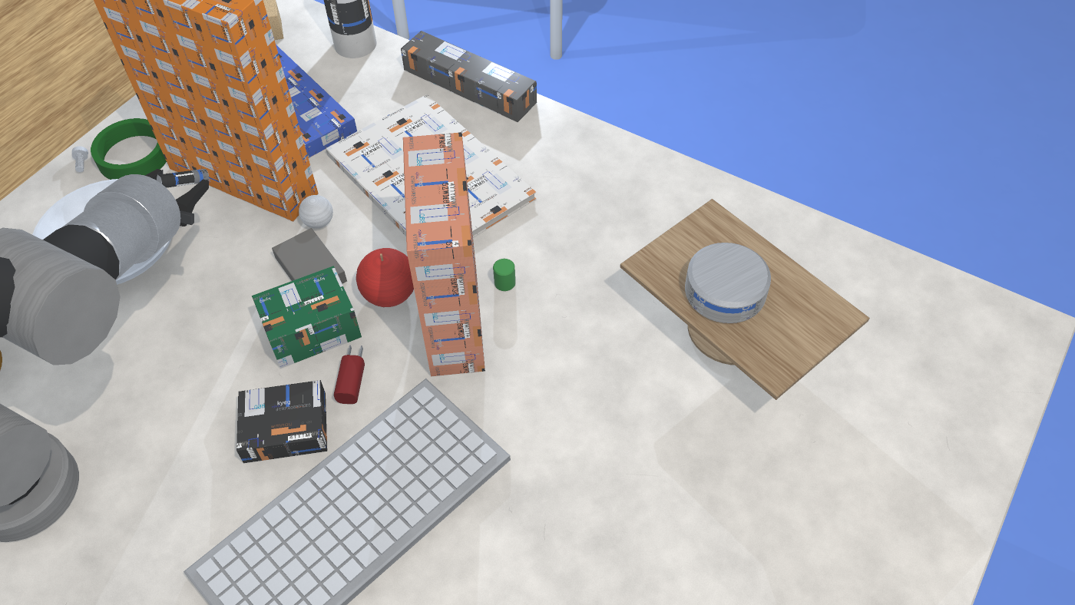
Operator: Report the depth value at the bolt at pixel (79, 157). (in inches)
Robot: 48.8 inches
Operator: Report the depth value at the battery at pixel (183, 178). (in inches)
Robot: 39.5 inches
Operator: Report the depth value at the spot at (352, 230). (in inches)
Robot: 46.4 inches
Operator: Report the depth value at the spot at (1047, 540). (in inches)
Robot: 62.9 inches
